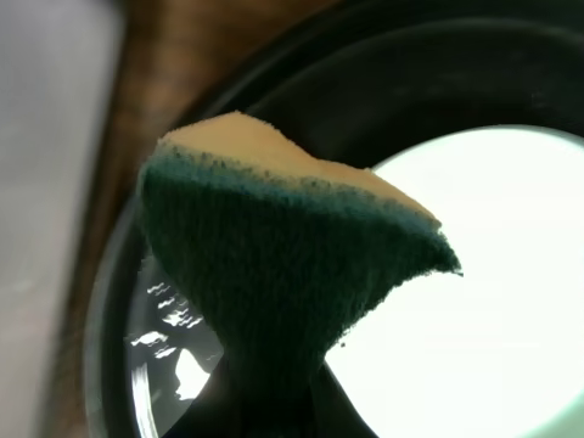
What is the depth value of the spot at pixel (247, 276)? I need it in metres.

0.066

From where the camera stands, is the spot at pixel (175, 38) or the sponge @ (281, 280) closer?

sponge @ (281, 280)

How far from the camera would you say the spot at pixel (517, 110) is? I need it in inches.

7.3

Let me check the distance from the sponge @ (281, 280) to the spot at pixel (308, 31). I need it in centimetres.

12.7

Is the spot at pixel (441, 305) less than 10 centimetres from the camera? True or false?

False

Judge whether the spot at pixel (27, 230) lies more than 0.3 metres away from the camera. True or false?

False

